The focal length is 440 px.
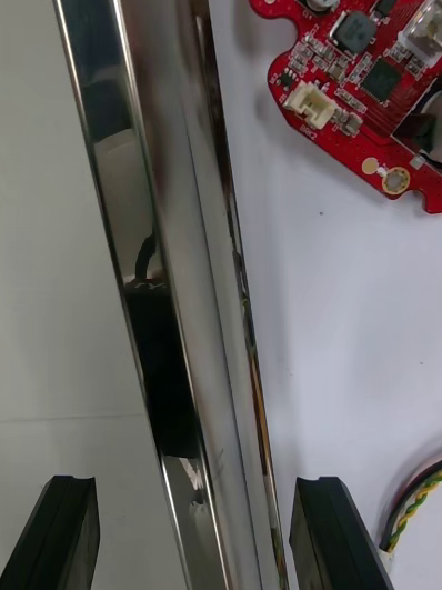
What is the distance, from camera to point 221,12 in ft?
0.302

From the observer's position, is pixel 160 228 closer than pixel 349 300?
Yes

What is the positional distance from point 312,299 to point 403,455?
5.4 centimetres

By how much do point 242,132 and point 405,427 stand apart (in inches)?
3.53

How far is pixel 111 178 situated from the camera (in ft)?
0.253

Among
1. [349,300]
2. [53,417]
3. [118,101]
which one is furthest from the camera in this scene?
[53,417]

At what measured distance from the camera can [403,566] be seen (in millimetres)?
141

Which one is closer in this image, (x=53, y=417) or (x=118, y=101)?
(x=118, y=101)

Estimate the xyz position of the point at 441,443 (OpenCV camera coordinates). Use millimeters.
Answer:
(60, 41, 125)

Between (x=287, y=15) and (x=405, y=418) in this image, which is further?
(x=405, y=418)

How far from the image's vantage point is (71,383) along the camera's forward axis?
133 millimetres

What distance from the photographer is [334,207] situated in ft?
0.343

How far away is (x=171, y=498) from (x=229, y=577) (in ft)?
0.093

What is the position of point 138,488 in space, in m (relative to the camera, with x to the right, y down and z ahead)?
(-0.027, 0.064, 0.145)

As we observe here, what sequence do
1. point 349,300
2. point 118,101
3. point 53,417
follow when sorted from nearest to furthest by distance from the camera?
point 118,101 → point 349,300 → point 53,417

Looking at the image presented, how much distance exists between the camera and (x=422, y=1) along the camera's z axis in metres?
0.081

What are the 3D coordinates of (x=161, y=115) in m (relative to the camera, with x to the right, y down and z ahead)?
(-0.011, -0.033, 0.078)

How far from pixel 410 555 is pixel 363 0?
0.149 meters

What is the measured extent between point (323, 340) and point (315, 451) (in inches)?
1.39

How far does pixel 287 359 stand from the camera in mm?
120

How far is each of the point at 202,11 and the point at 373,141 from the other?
46 millimetres

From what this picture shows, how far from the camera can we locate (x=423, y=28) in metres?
0.083

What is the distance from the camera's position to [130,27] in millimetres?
70
